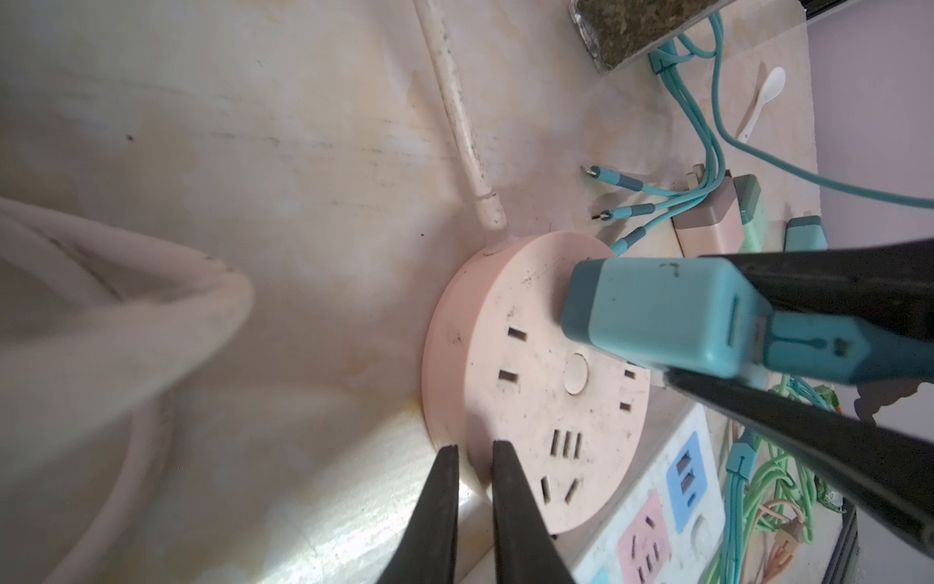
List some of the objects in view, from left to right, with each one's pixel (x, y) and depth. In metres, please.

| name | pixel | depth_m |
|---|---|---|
| pink round power strip | [499, 363] | 0.099 |
| white rectangular power strip | [664, 522] | 0.148 |
| teal charging cable | [664, 61] | 0.207 |
| teal usb charger | [701, 315] | 0.077 |
| teal charging cable | [741, 465] | 0.247 |
| white plastic spoon | [774, 83] | 0.336 |

